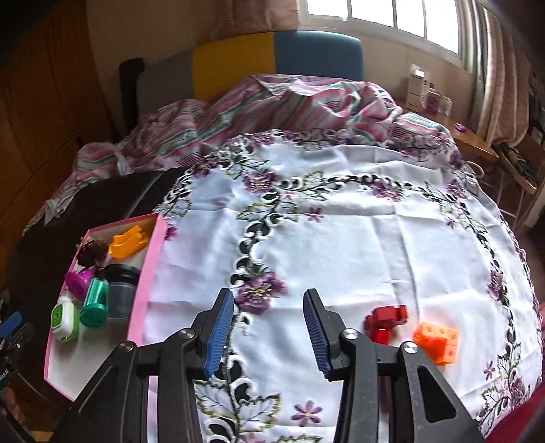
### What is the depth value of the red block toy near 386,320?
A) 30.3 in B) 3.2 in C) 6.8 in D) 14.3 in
C)

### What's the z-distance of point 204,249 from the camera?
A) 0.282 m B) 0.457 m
A)

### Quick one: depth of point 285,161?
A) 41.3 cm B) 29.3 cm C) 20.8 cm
A)

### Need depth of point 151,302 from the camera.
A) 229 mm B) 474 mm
A)

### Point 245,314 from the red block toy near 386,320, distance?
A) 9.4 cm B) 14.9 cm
B)

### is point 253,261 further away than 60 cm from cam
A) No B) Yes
A)

